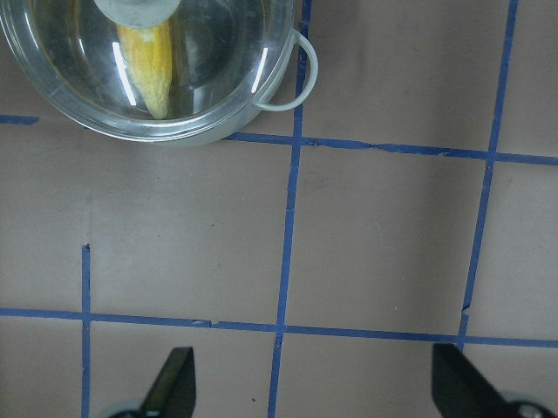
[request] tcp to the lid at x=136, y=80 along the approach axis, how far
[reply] about 23.4 cm
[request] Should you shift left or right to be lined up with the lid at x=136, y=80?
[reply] left
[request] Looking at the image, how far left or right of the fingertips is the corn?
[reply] 13.6 cm to the left
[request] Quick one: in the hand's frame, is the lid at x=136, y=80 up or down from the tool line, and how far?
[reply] 15.6 cm up
